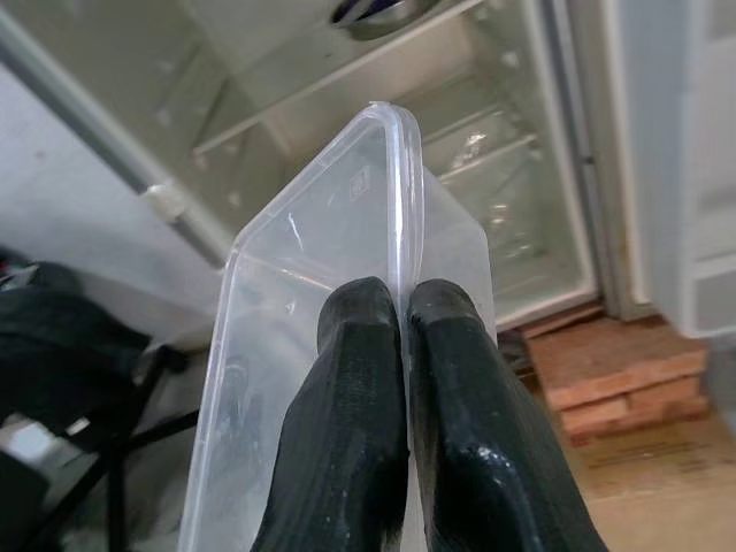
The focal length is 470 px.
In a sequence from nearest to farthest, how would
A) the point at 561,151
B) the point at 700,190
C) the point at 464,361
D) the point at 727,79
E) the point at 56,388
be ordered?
the point at 464,361 < the point at 727,79 < the point at 700,190 < the point at 561,151 < the point at 56,388

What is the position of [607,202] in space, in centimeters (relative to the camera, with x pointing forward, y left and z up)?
(48.7, -25.3, 7.3)

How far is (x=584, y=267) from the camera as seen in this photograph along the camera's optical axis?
2.002ft

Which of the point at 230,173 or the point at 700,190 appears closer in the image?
the point at 700,190

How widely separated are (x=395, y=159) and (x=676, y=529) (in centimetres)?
76.1

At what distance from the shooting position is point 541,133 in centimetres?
53.8

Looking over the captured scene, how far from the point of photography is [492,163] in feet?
2.022

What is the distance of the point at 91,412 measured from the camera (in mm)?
836

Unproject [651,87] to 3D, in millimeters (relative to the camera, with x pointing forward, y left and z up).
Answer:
(351, -216, 140)

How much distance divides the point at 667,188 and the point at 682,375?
0.316 metres

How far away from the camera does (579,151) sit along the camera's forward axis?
472 mm

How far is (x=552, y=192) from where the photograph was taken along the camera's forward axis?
590 mm

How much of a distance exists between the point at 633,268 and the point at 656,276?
40 mm

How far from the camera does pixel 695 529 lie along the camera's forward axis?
616mm

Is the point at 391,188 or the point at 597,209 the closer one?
the point at 391,188

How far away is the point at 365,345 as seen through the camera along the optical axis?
6.7cm

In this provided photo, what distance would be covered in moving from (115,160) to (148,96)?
0.099 meters

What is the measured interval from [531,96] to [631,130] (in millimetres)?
143

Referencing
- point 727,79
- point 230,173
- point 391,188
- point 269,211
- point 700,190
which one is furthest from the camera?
point 230,173

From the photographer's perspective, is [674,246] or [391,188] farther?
[674,246]

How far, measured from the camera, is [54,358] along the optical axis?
0.823 m

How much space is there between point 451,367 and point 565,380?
25.59 inches

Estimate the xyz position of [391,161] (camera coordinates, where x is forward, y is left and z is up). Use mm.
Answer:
(105, -5, 25)
